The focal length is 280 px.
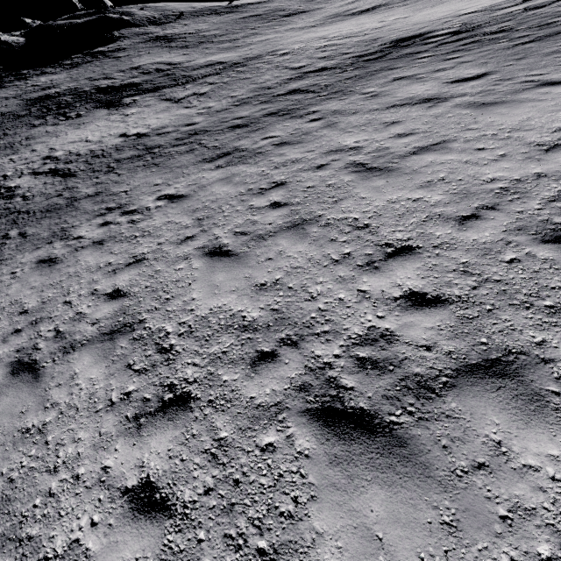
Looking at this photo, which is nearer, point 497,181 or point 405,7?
point 497,181

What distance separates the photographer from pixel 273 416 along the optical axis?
11.0 ft

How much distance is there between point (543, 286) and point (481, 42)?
14084 mm

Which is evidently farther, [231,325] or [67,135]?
[67,135]

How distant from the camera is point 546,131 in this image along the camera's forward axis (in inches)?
236

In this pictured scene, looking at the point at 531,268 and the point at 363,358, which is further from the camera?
the point at 531,268

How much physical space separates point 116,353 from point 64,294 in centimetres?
300

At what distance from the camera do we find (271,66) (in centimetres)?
1997

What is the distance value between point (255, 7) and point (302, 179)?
209 ft

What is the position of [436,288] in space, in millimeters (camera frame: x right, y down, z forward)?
(2207, 118, 3979)

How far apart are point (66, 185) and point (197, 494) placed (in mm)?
14291

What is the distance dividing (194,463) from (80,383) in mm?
2617

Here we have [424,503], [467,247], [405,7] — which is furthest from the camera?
[405,7]

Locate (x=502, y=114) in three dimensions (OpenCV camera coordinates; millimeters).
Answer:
(5561, -4157, 7020)

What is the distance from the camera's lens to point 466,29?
46.3ft

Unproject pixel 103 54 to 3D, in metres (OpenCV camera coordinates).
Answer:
(-23.55, -30.10, 37.41)

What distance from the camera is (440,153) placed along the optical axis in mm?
6492

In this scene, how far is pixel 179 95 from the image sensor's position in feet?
67.0

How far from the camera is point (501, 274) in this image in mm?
3855

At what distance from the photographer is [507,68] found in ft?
29.8

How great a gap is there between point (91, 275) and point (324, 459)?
22.0ft

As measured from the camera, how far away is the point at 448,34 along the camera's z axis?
14320 mm

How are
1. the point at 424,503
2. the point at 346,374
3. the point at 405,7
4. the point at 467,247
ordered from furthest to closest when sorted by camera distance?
the point at 405,7, the point at 467,247, the point at 346,374, the point at 424,503
